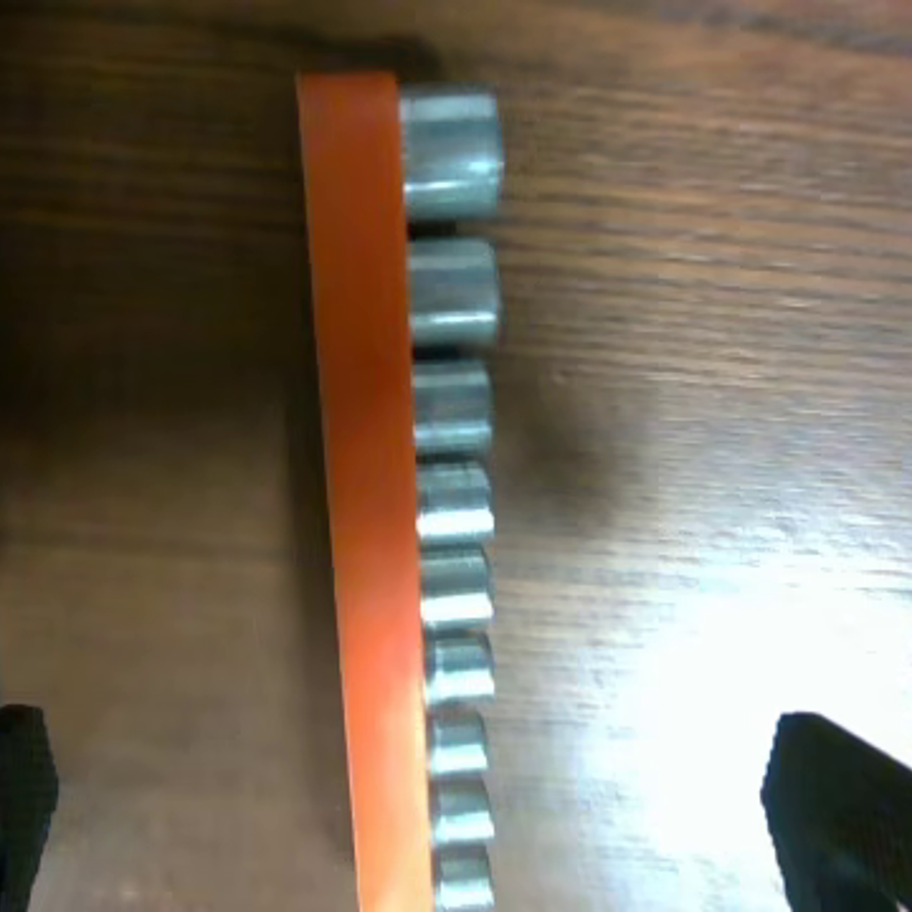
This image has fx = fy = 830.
Q: I need the approach-axis distance from the fingertips to the orange socket rail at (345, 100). Give it in m. Just the number.
A: 0.024
Q: Give the up/down error between the gripper's forward axis and the orange socket rail, measured in the wrist camera view. Give it in m. Just the number. Positive means down.
A: -0.069
Q: How far apart sideways are the gripper tips and the orange socket rail, and in what direction in m? Just the number. Positive means right.
A: -0.007
